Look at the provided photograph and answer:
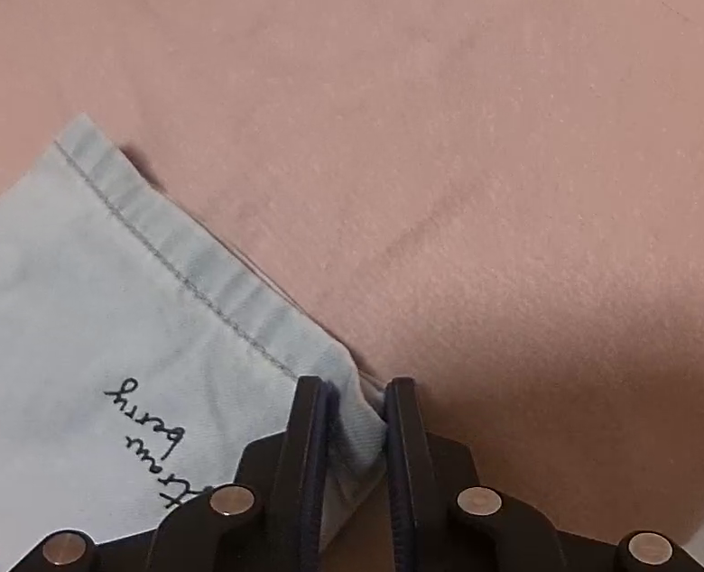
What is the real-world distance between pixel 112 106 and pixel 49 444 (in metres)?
0.125

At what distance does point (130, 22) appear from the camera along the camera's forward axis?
21.4 cm

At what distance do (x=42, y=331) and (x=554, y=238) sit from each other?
0.138 m

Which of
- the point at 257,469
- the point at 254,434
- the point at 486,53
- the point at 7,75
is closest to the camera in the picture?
the point at 257,469

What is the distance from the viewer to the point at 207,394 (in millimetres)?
125

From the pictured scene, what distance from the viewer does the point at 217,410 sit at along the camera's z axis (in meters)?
0.123

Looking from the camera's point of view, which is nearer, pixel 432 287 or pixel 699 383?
pixel 699 383

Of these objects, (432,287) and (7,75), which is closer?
(432,287)

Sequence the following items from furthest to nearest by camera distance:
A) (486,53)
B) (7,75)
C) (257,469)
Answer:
1. (7,75)
2. (486,53)
3. (257,469)

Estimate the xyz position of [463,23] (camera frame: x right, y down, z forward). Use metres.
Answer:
(0.035, -0.081, 0.157)

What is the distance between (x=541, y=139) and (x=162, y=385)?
0.113 meters

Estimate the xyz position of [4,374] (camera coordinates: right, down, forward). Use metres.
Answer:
(-0.102, 0.027, 0.140)

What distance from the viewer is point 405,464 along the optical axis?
87mm

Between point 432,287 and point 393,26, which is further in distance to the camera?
point 393,26

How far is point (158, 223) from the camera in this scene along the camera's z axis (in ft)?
0.489

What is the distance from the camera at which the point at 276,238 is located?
143 mm

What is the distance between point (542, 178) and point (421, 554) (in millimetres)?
94

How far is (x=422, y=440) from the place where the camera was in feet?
0.303

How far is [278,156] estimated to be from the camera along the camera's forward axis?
0.154m

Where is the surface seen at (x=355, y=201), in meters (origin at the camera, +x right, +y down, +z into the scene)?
(0.001, -0.021, 0.141)

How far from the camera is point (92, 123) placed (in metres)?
0.176

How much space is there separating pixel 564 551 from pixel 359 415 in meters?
0.054

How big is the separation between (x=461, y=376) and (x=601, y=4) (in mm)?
125
